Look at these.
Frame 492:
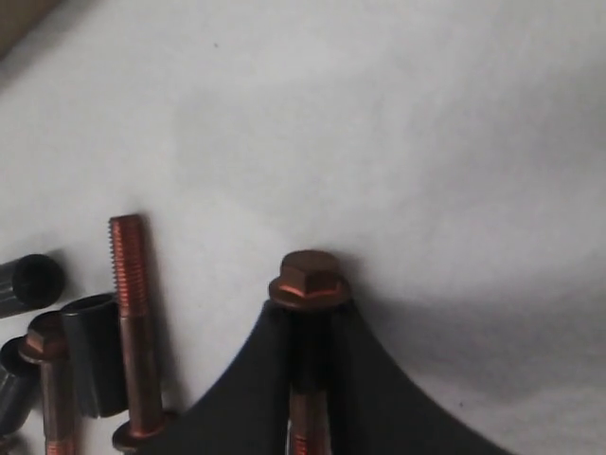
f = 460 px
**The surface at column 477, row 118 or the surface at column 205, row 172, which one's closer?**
surface at column 477, row 118

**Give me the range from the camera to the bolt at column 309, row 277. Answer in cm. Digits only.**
10.2

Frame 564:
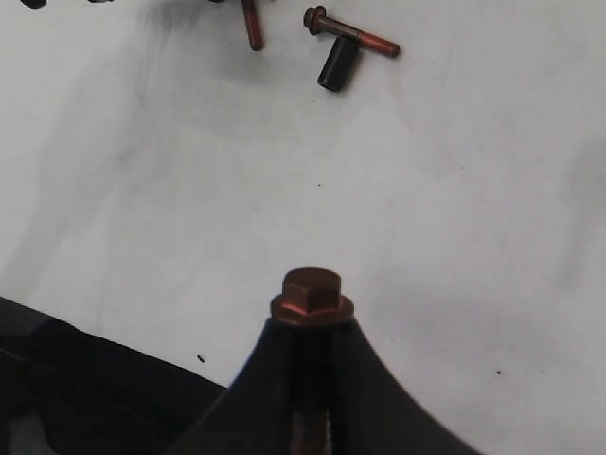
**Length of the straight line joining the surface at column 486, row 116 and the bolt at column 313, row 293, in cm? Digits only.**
23.2

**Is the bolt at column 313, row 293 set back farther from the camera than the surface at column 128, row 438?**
No

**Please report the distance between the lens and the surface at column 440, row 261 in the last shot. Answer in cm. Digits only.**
29.6

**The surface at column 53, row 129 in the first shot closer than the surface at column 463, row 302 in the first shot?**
No

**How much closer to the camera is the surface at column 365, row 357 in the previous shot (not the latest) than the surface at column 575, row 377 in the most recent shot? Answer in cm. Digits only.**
16.8

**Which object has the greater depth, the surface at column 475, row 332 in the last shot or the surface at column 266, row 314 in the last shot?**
surface at column 266, row 314 in the last shot

